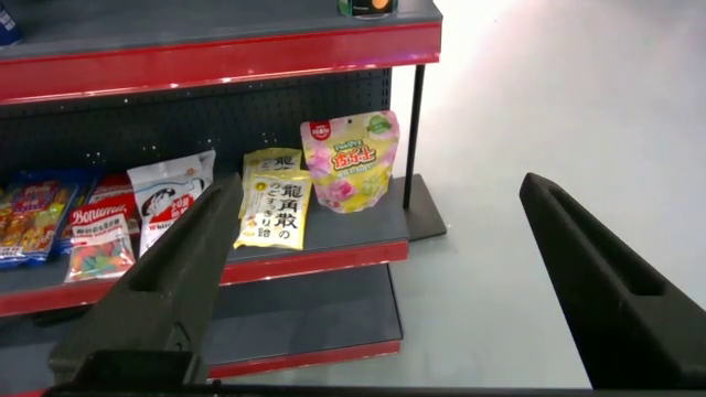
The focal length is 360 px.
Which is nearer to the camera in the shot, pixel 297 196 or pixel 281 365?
pixel 297 196

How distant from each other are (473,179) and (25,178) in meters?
1.447

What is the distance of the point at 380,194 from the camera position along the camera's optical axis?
770mm

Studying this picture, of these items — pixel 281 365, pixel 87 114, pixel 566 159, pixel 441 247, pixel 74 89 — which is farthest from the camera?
pixel 566 159

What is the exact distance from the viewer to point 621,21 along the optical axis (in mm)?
2183

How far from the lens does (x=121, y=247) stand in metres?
0.685

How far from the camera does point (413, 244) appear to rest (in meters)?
1.359

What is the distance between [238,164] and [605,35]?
7.573 ft

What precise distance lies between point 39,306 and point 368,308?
2.474ft

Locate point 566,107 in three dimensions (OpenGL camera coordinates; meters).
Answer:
(1.040, 0.468, -1.798)

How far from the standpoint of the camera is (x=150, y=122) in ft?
2.537

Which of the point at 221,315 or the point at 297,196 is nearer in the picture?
the point at 297,196

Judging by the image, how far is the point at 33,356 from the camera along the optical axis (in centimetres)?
99.1

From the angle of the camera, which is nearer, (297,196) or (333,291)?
(297,196)

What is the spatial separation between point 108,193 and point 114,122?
15.0 cm

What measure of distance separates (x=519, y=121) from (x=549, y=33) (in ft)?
2.602

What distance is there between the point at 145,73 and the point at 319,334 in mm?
843

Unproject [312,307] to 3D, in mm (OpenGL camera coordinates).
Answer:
(-127, -311, -1071)

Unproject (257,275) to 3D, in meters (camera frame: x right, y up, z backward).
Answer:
(-0.190, -0.142, -0.701)

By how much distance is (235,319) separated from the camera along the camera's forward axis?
41.36 inches

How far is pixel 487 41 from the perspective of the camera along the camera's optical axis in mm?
2077

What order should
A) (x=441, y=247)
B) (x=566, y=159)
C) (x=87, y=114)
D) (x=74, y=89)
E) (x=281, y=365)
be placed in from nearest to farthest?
1. (x=74, y=89)
2. (x=87, y=114)
3. (x=281, y=365)
4. (x=441, y=247)
5. (x=566, y=159)

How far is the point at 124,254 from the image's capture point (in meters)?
0.681
